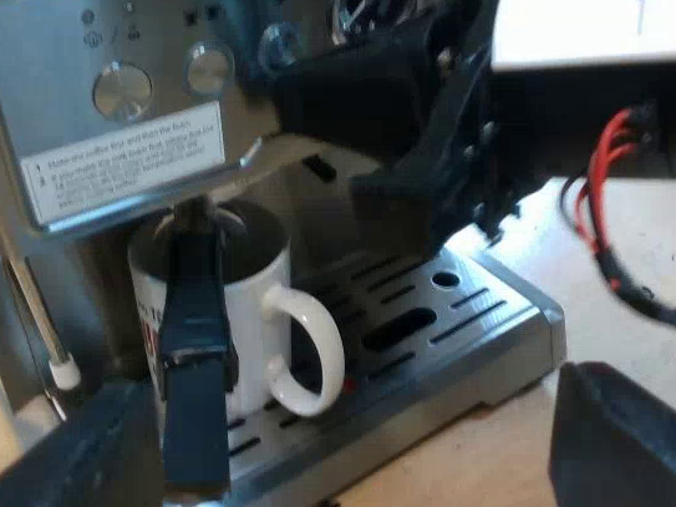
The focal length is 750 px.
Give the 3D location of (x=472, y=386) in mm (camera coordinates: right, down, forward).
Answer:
(80, 80, 452)

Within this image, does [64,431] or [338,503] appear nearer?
[64,431]

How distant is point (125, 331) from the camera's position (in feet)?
1.378

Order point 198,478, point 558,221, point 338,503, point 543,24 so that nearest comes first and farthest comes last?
point 543,24
point 198,478
point 338,503
point 558,221

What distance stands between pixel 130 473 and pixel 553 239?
1.887ft

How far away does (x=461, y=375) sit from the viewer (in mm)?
445

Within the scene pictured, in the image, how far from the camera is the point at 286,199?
454 mm

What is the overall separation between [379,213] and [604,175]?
0.185 ft

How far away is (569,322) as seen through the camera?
1.831 ft

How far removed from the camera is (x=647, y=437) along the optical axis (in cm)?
9.0

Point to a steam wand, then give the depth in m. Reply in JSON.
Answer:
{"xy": [36, 303], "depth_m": 0.360}

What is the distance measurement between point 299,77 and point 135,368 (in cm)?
24.1

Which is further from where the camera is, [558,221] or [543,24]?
[558,221]

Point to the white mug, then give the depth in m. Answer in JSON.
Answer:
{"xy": [242, 315], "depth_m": 0.365}

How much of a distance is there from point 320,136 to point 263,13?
45 mm

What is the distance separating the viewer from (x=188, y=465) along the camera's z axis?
22.2 cm

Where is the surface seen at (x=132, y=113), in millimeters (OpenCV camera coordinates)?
(-66, -45, 243)

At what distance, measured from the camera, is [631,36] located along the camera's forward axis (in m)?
0.179

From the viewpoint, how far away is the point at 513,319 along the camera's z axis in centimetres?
47.3
